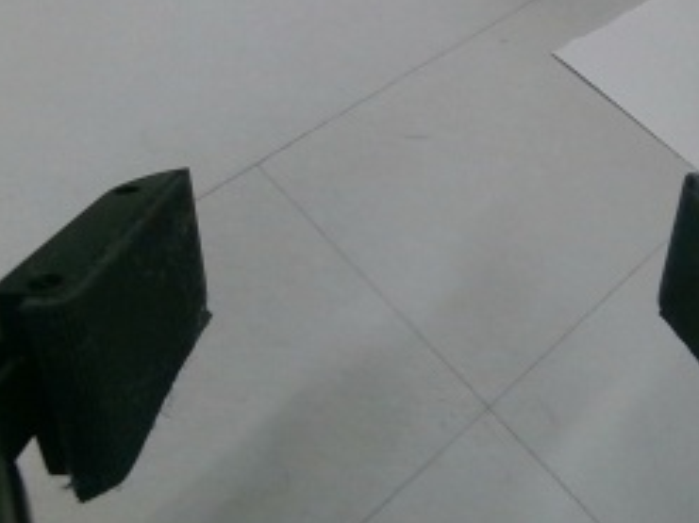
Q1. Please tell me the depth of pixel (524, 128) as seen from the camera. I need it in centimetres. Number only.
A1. 18.4

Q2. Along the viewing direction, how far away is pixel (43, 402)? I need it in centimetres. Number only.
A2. 7.3

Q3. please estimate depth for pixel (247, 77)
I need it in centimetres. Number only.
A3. 19.4

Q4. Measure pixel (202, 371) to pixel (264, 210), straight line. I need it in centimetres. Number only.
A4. 4.7

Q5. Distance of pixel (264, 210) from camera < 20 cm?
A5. Yes

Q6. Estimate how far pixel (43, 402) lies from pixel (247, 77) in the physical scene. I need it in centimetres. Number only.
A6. 14.2

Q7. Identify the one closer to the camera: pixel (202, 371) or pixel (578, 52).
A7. pixel (202, 371)

